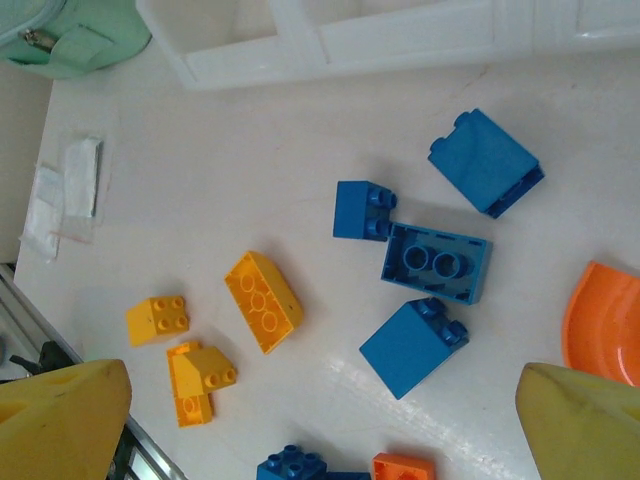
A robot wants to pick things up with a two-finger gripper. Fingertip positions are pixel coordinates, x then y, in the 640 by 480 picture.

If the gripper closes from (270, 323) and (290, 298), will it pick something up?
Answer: No

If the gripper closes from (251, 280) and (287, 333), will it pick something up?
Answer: No

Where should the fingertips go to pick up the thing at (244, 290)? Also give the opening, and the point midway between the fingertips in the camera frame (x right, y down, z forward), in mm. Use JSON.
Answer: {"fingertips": [[234, 309], [317, 285]], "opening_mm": 79, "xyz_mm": [-31, 41, 275]}

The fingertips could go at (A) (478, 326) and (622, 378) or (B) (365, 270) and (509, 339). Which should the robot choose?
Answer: B

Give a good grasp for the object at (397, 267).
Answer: [[371, 291], [494, 330]]

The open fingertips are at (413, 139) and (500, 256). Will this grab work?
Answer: No

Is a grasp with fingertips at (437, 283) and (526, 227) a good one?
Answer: No

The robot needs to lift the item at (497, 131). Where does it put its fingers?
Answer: [[446, 205], [531, 125]]

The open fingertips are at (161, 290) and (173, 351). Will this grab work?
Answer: Yes

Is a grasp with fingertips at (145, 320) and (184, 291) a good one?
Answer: Yes

